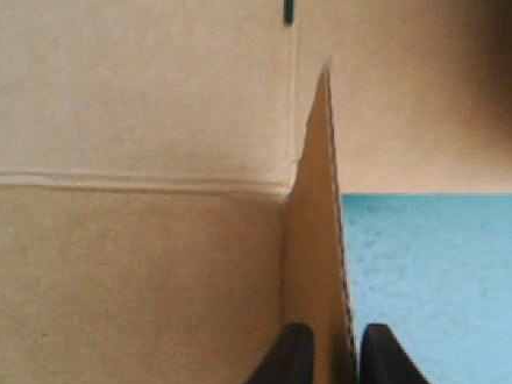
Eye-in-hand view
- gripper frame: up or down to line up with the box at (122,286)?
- Down
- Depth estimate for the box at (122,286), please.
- 22.1 centimetres
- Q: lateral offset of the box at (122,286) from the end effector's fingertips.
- Left 8.1 centimetres
